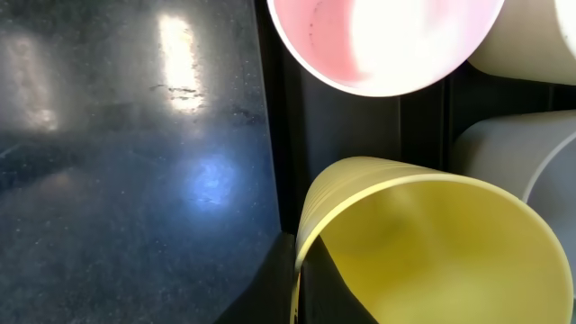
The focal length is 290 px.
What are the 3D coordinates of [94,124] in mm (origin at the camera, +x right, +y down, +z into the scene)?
(-127, -26, 196)

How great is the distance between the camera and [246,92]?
186 millimetres

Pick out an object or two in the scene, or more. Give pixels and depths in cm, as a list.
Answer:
- pink cup (382,40): 16.8 cm
- tilted yellow cup (441,252): 12.4 cm

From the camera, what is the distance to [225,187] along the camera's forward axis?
0.200 meters

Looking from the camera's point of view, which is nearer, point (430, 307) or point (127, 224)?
point (430, 307)

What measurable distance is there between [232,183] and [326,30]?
11.3 centimetres

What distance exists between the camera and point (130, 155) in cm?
19.9

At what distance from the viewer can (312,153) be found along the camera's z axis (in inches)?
7.48

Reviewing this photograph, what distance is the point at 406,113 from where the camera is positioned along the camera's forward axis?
18.1 cm

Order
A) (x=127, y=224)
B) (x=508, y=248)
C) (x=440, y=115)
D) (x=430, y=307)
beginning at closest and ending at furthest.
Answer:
(x=508, y=248)
(x=430, y=307)
(x=440, y=115)
(x=127, y=224)

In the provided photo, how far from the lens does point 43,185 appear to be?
20.6 centimetres

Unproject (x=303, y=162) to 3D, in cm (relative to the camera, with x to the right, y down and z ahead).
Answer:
(1.4, 0.0, 19.1)

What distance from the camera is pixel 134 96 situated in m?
0.191

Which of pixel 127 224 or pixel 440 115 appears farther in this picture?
pixel 127 224

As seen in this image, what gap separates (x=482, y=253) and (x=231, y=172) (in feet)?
0.470

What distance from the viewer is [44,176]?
20.5 cm

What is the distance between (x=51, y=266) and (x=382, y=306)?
0.781ft

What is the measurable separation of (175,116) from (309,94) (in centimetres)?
8.9
